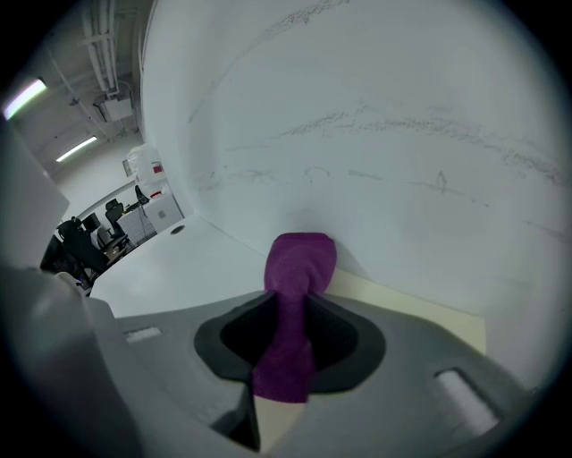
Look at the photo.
The estimated depth of the cloth at (303, 262) from the camera is 4.6 in.
The camera is separated from the point at (289, 309) by 3.9 in.
The estimated depth of the point at (299, 280) from the camera is 4.2 in.
The camera is separated from the point at (362, 199) by 4.0 in.
The point at (290, 185) is at a depth of 5.6 in.
